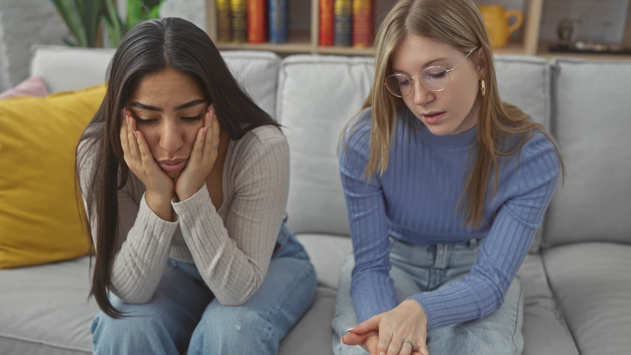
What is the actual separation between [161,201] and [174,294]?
24 cm

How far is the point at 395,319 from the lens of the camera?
1024 mm

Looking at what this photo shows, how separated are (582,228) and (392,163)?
26.2 inches

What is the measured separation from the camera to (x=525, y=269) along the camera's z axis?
4.87ft

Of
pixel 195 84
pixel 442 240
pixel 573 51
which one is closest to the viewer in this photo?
pixel 195 84

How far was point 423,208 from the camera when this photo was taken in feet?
4.11

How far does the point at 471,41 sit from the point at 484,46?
3 cm

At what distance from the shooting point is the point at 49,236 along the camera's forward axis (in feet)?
4.70

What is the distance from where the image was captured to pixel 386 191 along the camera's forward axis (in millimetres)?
1253

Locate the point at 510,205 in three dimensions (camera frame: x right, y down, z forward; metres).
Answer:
(0.41, 0.06, 1.17)

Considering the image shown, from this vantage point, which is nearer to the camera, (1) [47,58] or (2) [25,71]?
(1) [47,58]

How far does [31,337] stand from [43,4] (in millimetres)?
1903

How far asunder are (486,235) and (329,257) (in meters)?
0.43

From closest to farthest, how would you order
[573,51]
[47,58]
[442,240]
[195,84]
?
[195,84] < [442,240] < [47,58] < [573,51]

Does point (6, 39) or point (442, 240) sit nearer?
point (442, 240)

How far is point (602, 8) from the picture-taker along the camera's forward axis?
7.80ft

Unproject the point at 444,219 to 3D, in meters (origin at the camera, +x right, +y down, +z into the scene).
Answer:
(0.29, 0.09, 1.25)

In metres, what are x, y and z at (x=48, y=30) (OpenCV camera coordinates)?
(-1.26, -0.70, 2.63)

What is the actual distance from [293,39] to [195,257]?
5.23 feet

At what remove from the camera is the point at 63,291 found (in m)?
1.33

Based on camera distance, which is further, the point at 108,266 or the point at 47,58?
the point at 47,58

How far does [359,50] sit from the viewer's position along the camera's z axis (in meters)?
2.27

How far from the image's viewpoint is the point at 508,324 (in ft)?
3.73
